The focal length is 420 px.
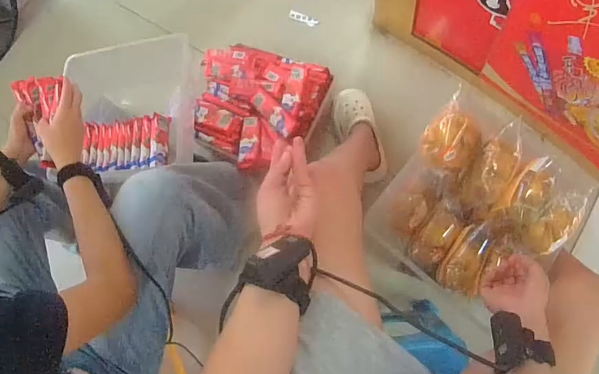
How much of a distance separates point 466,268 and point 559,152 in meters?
0.643

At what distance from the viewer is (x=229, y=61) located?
1.009m

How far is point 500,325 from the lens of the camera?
418 millimetres

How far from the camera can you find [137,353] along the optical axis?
0.595 meters

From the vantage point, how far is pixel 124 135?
2.808 feet

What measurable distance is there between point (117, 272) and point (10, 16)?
54.85 inches

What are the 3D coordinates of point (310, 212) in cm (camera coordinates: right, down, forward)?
(1.3, 3.1, 51.7)

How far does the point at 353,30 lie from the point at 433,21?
271 mm

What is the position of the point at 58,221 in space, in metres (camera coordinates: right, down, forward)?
(-0.525, 0.080, 0.819)

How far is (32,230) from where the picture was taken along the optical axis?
0.693 m

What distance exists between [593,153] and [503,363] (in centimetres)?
84.0

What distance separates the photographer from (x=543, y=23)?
721 millimetres

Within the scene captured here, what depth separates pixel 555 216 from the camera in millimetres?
567

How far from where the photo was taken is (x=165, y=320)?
0.626m

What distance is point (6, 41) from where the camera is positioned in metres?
1.339

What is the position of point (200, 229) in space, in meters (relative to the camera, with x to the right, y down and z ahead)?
(-0.161, 0.071, 0.677)
